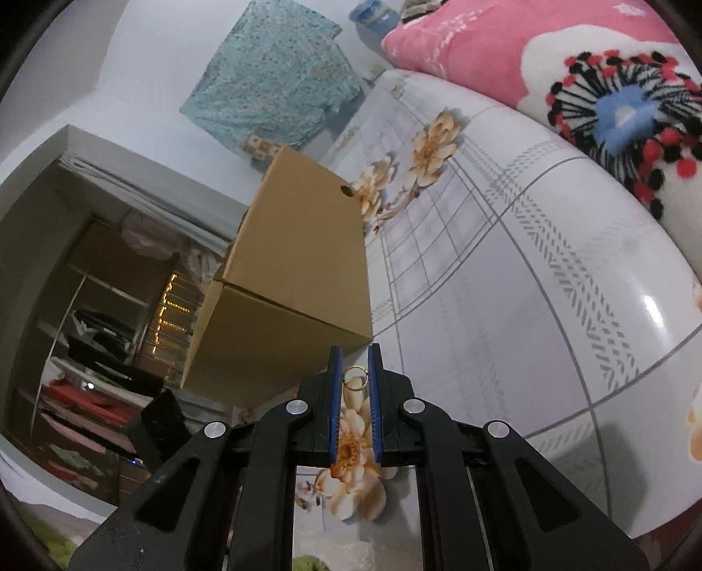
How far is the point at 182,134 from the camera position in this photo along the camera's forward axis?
1.628m

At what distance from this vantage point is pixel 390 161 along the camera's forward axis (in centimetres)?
29.3

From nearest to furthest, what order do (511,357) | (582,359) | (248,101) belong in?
(582,359) < (511,357) < (248,101)

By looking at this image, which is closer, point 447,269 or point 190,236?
point 447,269

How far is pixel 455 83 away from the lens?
233 mm

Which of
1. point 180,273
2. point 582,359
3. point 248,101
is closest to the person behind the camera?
point 582,359

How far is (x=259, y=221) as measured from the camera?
0.185 meters

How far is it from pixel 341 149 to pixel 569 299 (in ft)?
1.797

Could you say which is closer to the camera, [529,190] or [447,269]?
[529,190]

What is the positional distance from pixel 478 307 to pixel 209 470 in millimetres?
130

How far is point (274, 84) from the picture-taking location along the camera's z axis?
1577 millimetres

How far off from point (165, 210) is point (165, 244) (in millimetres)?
670

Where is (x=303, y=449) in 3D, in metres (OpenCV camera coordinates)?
(-0.013, 0.044, 0.063)

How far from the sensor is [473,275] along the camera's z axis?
5.28 inches

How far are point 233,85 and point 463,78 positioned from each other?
2145 mm

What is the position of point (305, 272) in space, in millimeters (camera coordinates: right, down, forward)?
(-32, -9, 189)

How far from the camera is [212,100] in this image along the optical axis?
1596 mm

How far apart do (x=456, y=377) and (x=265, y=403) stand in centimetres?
27.7

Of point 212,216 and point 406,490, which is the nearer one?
point 406,490

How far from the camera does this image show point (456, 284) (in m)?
0.146

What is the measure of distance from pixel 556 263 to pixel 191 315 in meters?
3.009

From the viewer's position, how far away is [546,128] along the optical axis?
0.114 meters

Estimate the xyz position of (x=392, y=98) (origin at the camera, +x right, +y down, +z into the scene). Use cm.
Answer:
(6.6, -30.9, 36.5)
